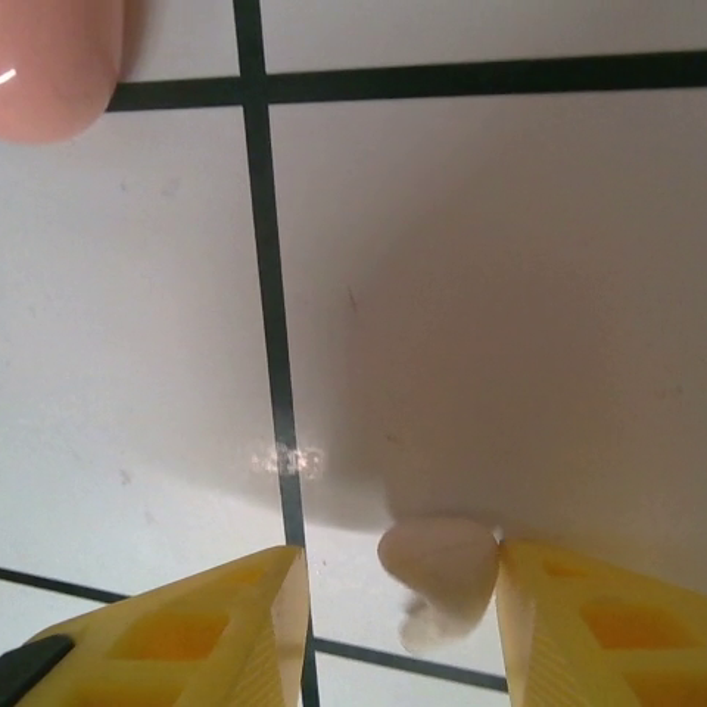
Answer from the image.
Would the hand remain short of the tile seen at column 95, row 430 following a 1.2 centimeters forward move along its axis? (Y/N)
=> Y
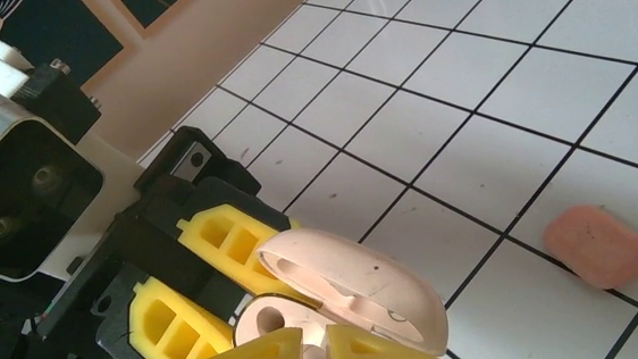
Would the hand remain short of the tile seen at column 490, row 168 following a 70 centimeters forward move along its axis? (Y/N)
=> N
